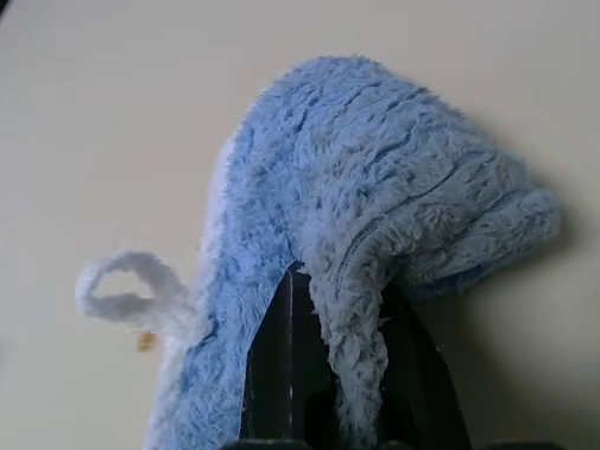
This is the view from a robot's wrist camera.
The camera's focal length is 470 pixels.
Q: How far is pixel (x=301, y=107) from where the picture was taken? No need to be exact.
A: The camera sees pixel (x=301, y=107) at a depth of 5in.
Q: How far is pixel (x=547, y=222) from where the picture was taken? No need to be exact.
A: The camera sees pixel (x=547, y=222) at a depth of 4in.
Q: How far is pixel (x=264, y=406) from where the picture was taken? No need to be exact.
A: The camera sees pixel (x=264, y=406) at a depth of 3in.
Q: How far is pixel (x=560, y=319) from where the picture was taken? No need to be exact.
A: The camera sees pixel (x=560, y=319) at a depth of 4in.
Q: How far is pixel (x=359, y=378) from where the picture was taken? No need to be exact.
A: The camera sees pixel (x=359, y=378) at a depth of 3in.
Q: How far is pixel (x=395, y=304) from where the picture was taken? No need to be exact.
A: The camera sees pixel (x=395, y=304) at a depth of 4in.
